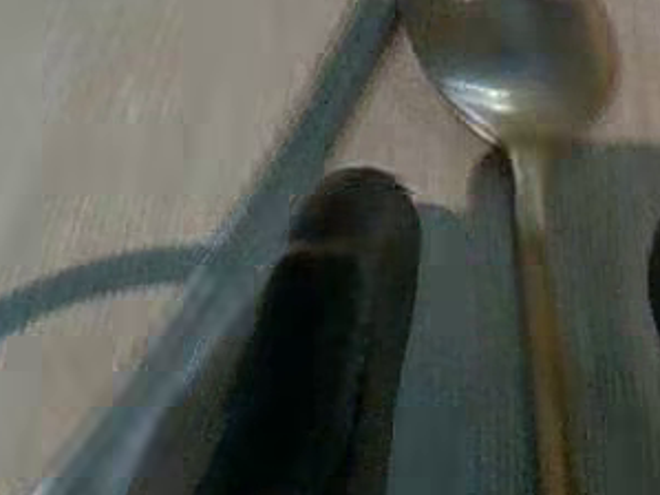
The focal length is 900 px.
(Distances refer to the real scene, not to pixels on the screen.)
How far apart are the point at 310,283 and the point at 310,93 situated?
8.5cm

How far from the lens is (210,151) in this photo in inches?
6.02

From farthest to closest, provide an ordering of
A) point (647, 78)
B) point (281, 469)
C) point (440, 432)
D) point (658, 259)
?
1. point (647, 78)
2. point (440, 432)
3. point (658, 259)
4. point (281, 469)

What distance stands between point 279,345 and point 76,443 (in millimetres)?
69

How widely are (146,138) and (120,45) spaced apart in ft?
0.072

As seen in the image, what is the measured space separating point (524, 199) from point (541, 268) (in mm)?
13

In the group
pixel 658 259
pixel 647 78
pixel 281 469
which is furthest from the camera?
pixel 647 78

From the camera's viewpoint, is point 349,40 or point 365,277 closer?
point 365,277

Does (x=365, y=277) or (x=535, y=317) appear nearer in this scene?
(x=365, y=277)

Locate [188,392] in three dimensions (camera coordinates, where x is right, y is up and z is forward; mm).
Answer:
(-19, -20, 132)

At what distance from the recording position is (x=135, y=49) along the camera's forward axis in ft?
0.540

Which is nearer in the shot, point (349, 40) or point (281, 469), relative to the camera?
point (281, 469)

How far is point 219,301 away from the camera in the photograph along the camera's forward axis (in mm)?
138

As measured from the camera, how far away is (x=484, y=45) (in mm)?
154

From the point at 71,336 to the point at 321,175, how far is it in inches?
1.74

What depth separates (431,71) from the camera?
6.09 inches

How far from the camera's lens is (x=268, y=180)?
149 millimetres

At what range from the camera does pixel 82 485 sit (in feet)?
0.420

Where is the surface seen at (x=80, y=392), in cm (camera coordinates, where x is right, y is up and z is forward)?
(-3.5, -2.0, 13.5)

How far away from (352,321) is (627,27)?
114 millimetres

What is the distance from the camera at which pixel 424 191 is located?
0.480 ft

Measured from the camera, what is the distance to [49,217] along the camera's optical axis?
0.149 metres

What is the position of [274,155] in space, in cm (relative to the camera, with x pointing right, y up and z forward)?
(-0.9, 1.5, 15.1)
